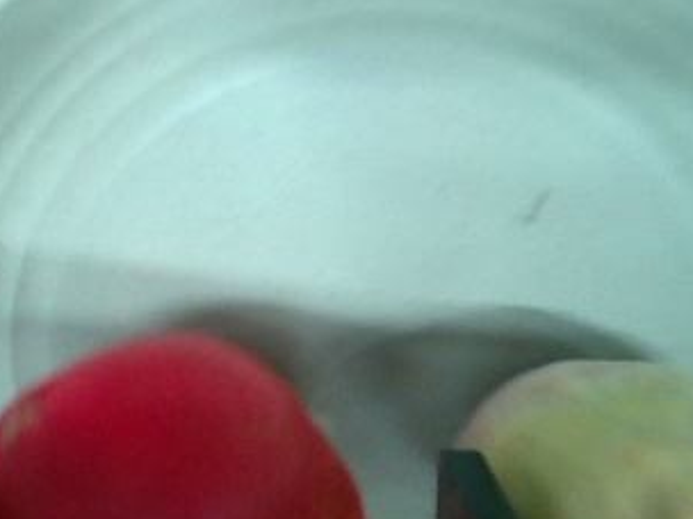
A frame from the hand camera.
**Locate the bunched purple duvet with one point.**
no bunched purple duvet in this image

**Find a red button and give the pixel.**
red button not found

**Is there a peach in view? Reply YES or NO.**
YES

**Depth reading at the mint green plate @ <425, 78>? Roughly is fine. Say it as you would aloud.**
seventeen centimetres

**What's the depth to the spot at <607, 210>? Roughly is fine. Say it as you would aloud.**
eighteen centimetres

